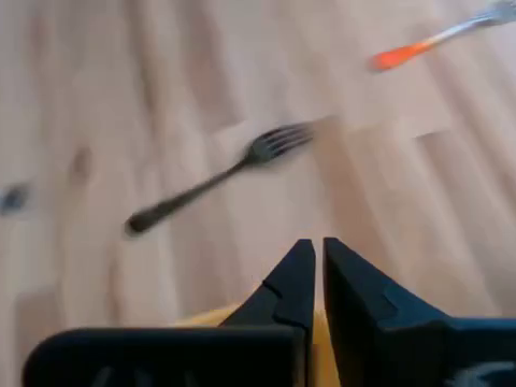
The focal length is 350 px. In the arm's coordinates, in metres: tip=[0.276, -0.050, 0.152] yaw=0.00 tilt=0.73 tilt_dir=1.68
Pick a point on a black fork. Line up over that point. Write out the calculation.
Black fork: at (219, 177)
Spot straight below the gripper: (319, 296)
Offset right in the image: about -0.082 m
Offset up in the image: about 0.097 m
Image right, in the arm's axes = (cos(yaw), sin(yaw)) = (cos(0.00), sin(0.00)) = (1.000, 0.000)
Image up, in the arm's axes = (-sin(yaw), cos(yaw)) = (0.000, 1.000)
Move = offset right * image right + offset up * image up = -0.082 * (1.000, 0.000) + 0.097 * (0.000, 1.000) = (-0.082, 0.097) m
Goal = tip + move = (0.276, -0.050) + (-0.082, 0.097) = (0.194, 0.047) m
Distance to move = sqrt((-0.082)^2 + 0.097^2) = 0.127 m
Lined up to begin with (within 0.02 m)? 0.127 >= 0.02, so no
